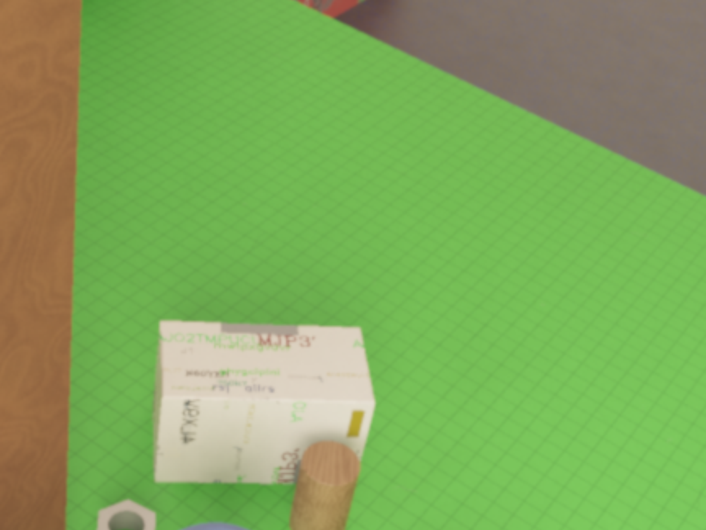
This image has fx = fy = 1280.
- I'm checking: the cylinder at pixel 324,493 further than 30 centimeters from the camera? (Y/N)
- Y
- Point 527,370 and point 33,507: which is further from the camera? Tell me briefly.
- Point 527,370 is deeper.
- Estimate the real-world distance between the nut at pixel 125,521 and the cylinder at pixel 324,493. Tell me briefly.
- I'd say 11.8 centimeters.
